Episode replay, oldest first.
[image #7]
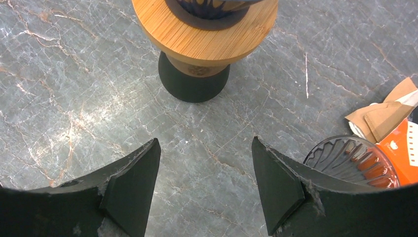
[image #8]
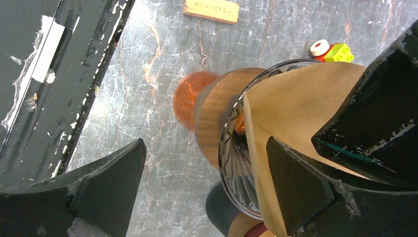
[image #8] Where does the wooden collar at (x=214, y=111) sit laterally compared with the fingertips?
For the wooden collar at (x=214, y=111): 7 millimetres right.
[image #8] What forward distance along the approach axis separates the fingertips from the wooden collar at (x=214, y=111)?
About 34 millimetres, forward only.
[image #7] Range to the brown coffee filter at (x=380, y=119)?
It's 274 millimetres away.
